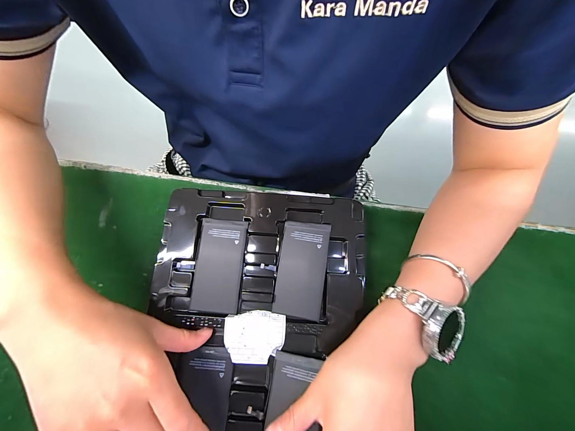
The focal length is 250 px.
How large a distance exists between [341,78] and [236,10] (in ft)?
0.275

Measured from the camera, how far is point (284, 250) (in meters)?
0.267

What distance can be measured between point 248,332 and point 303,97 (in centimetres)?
22.1

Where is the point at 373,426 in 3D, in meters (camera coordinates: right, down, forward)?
(0.062, 0.152, 0.177)

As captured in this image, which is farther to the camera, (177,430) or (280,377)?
(280,377)

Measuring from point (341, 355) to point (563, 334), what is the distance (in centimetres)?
26.1

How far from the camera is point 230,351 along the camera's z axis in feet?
0.783

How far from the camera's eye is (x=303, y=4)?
0.150 metres

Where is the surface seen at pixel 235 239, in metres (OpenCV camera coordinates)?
(-0.056, 0.026, 0.269)

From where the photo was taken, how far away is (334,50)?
0.552 feet

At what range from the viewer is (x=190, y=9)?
171 millimetres

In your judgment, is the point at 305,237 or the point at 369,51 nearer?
the point at 369,51

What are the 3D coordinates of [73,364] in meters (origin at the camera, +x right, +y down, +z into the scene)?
(-0.144, 0.100, 0.165)

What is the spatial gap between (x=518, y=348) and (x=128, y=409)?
0.388 metres

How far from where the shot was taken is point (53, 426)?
15.9 cm

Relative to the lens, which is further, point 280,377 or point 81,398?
point 280,377

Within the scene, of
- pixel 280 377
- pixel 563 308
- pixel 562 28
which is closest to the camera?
pixel 562 28

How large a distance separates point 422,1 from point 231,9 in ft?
0.379

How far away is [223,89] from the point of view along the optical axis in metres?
0.208

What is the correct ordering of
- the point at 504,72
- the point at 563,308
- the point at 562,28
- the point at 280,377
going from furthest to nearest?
the point at 563,308, the point at 280,377, the point at 504,72, the point at 562,28

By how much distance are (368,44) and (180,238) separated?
24.1 centimetres

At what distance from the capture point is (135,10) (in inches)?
7.04

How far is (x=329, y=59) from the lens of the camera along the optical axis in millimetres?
173
